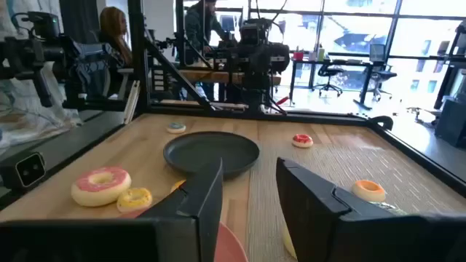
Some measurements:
To reach the paler small donut seen at <97, 188>, the hand has to go left.
The gap between the jaw tips and the black plate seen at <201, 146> is about 0.435 metres.
The approach-axis offset between the TCP and the paler small donut seen at <97, 188> is 0.199 metres.
In the wrist view, the vertical jog that puts the tool tip in line with the paler small donut seen at <97, 188> is 0.147 metres down.
